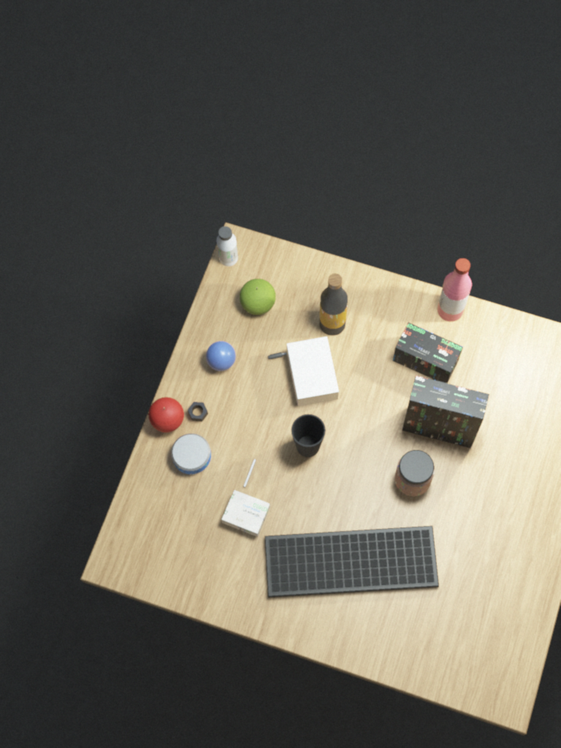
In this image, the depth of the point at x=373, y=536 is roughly 8.4 ft.
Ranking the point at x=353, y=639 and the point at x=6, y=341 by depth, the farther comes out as the point at x=6, y=341.
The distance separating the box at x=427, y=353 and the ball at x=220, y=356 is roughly 1.5 ft.
